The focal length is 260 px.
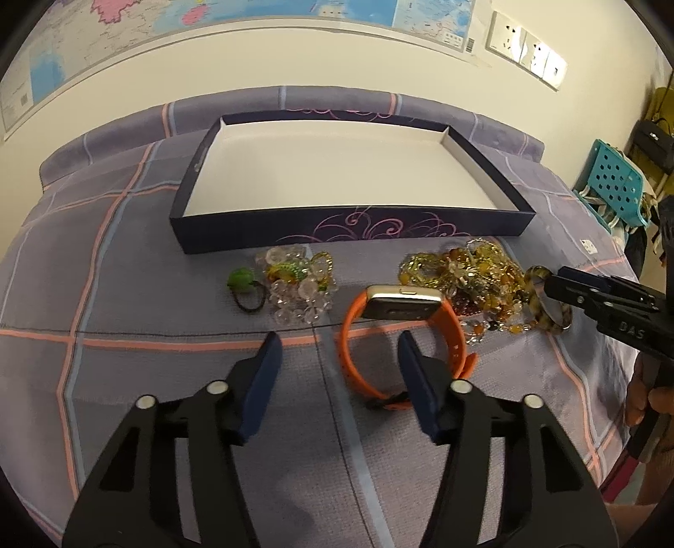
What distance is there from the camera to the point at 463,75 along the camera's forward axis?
31.3 centimetres

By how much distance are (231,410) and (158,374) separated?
72mm

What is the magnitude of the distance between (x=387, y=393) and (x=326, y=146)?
0.795 feet

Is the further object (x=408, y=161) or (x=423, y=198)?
(x=408, y=161)

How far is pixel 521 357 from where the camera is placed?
5.25 inches

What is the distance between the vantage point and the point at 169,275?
0.461ft

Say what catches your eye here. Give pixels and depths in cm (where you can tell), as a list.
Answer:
- green hair tie [242, 283]
- empty dark blue box [354, 228]: 16.7 cm
- orange-strapped watch [404, 304]: 12.9 cm
- teal crate [615, 177]

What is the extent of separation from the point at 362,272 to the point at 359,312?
0.122ft

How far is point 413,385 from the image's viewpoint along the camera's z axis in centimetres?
8.7

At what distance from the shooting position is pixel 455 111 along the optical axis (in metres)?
0.355

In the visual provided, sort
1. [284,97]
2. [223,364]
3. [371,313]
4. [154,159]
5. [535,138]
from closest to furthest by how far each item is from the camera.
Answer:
[223,364] < [371,313] < [154,159] < [284,97] < [535,138]

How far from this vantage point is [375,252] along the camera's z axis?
0.569 feet

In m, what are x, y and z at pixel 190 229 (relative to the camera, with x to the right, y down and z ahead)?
(-0.091, -0.026, 0.138)

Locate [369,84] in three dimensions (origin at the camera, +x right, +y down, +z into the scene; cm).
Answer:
(4.6, -28.6, 31.8)

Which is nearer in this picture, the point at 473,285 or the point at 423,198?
the point at 473,285

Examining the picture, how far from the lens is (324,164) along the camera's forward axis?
0.233 m

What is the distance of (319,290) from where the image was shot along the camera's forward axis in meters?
0.131

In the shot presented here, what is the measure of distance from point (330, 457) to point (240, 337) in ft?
0.244
